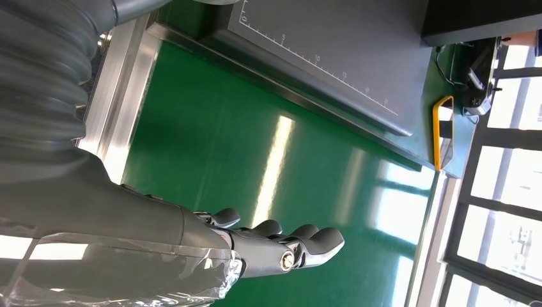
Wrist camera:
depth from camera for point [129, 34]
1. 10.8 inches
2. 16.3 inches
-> 1.
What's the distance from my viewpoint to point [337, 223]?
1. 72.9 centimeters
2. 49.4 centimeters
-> 2.
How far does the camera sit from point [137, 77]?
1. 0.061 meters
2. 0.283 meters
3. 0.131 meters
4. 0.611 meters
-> 2.
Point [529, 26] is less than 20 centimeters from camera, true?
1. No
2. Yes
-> 1.
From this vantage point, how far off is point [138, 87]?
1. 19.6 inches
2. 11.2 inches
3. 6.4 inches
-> 2.
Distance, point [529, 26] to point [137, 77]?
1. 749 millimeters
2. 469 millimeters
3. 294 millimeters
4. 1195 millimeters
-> 2.
